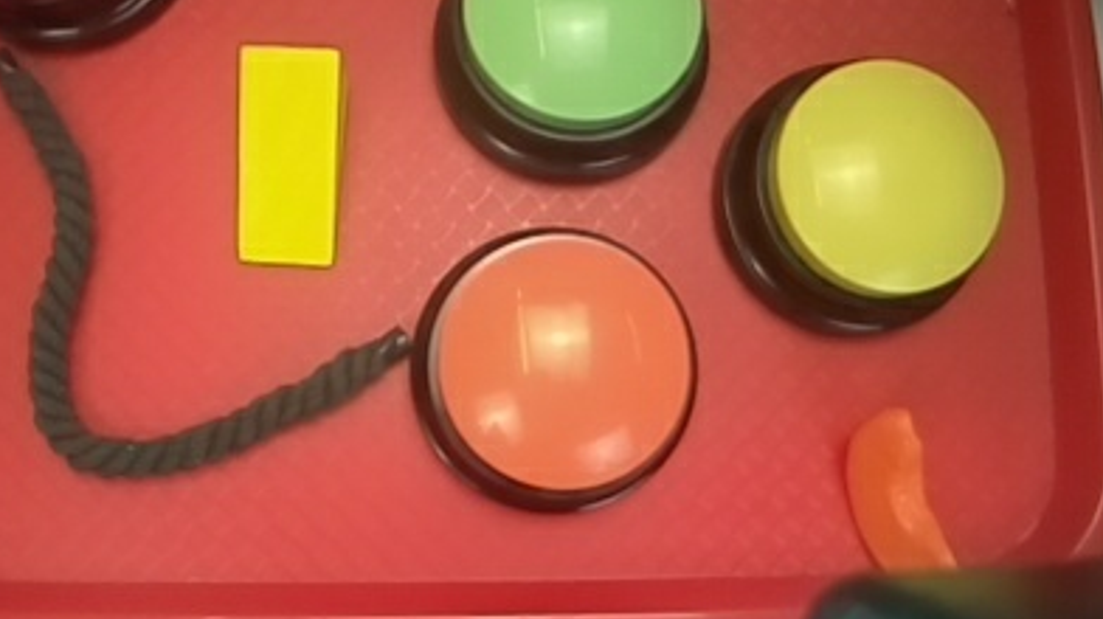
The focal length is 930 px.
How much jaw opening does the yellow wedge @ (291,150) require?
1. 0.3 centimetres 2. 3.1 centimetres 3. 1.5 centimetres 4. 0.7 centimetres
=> 2.
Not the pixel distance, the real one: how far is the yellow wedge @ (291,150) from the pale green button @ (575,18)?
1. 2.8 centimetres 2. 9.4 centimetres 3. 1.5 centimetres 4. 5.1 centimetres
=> 2.
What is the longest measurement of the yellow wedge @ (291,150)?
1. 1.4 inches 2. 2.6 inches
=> 2.
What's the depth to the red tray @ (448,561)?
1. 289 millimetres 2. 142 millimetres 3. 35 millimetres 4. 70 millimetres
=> 1.
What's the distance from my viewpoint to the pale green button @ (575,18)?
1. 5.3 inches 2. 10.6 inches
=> 2.
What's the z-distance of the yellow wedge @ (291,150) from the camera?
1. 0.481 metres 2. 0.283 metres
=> 2.
